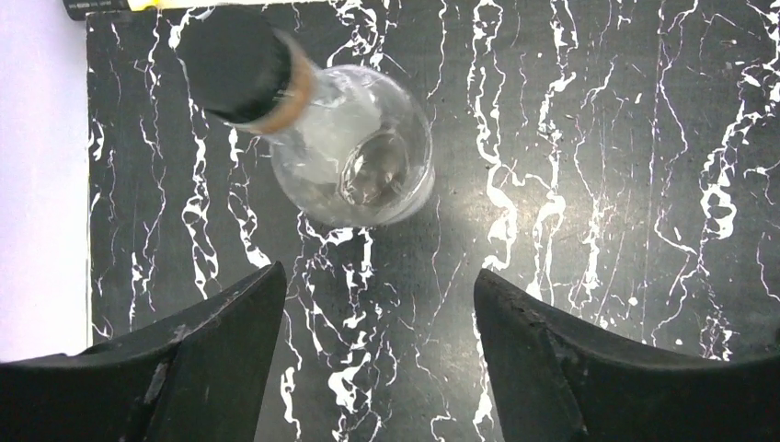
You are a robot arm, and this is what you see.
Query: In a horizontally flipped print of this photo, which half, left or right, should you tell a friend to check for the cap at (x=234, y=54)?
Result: Right
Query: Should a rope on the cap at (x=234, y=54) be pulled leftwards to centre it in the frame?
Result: No
